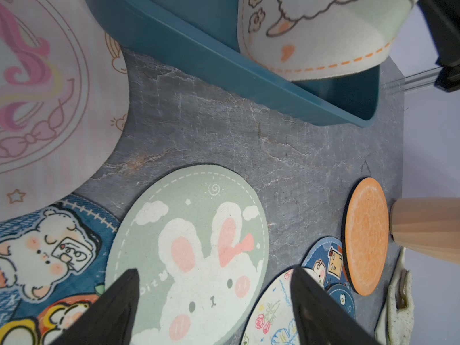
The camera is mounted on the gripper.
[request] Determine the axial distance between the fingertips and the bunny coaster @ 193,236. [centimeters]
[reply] 7.9
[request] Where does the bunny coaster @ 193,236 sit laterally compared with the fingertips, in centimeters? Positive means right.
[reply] -1.5
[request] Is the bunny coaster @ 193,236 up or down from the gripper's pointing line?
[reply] down
